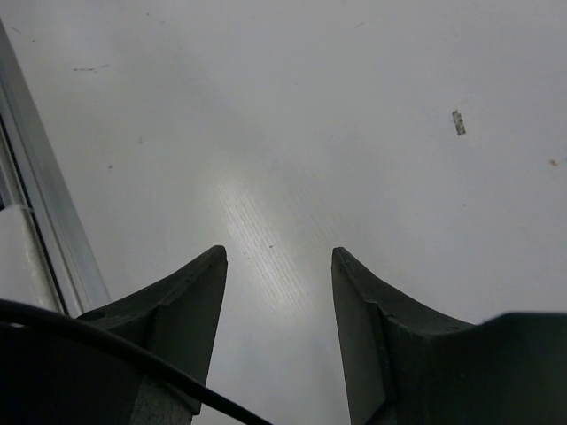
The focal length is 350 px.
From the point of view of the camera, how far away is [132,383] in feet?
0.213

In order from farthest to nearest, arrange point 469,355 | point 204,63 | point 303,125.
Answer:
1. point 204,63
2. point 303,125
3. point 469,355

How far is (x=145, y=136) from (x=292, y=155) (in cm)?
15.6

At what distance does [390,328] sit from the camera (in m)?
0.067

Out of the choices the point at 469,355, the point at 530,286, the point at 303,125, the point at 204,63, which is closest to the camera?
the point at 469,355

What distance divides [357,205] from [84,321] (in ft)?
0.928

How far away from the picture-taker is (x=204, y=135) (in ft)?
1.192

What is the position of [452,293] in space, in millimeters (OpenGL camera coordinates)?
(140, -72, -300)

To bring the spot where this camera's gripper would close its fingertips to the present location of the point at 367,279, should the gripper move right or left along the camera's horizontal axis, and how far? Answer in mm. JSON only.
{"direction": "right", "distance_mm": 29}

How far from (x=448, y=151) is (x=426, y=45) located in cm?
14.9

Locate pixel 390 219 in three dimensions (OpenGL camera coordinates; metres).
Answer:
(0.093, -0.009, -0.327)

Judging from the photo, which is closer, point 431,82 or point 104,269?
point 104,269

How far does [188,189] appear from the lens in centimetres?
33.9

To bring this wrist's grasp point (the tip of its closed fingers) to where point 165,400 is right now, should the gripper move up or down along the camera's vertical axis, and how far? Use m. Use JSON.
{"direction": "down", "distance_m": 0.025}

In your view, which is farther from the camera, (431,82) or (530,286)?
(431,82)

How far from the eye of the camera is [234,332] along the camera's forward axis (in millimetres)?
288

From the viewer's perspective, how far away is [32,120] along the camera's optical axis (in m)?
0.374

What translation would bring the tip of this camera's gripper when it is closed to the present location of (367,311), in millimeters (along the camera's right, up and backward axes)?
(24, -5, 68)

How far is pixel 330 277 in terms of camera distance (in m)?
0.305

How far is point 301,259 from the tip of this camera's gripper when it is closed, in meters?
0.165

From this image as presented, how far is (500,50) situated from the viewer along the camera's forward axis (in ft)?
1.349

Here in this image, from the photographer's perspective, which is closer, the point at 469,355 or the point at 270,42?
the point at 469,355

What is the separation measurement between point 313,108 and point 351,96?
4.5 cm

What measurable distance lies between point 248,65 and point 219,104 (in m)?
0.064

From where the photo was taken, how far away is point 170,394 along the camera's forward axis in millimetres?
84

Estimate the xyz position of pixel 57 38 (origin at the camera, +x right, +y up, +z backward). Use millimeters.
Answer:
(-284, 208, -417)

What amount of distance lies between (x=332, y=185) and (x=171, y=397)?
275 millimetres
